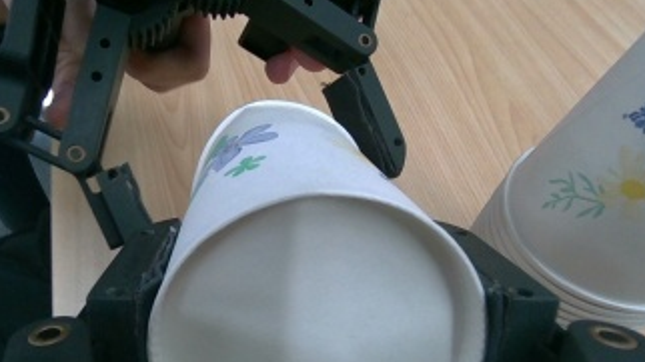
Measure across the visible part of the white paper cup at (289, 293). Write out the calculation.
True span ≈ 5.5 cm
Opposite edges: (172, 256), (481, 355)
Span in the image = √((481 − 172)² + (355 − 256)²) = 324 px
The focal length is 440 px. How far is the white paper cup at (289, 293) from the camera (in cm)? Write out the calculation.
Distance from the camera = focal length × true span ÷ span in the image = 440 × 5.5 ÷ 324 = 7.5 cm
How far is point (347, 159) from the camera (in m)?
0.09
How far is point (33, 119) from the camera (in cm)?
13.4
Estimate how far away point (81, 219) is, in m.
0.30
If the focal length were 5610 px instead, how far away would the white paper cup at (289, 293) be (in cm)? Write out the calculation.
Distance from the camera = focal length × true span ÷ span in the image = 5610 × 5.5 ÷ 324 = 95.2 cm
